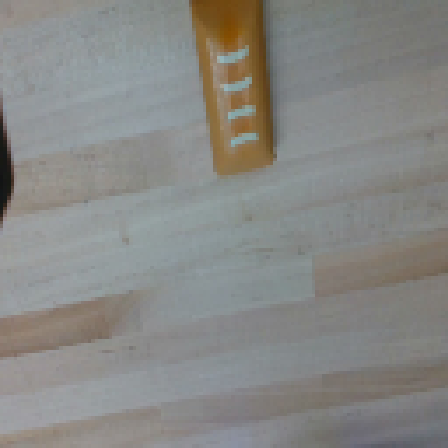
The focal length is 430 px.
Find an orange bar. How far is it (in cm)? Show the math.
Position in the image: (232, 92)
Opposite edges: (203, 88), (266, 81)
Span in pixels = √((266 − 203)² + (88 − 81)²) = 63 px
True span ≈ 4.4 cm
Distance from the camera = focal length × true span / span in pixels = 430 × 4.4 / 63 = 30.0 cm
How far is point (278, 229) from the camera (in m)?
0.366
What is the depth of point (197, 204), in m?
0.356
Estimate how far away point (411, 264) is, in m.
0.381
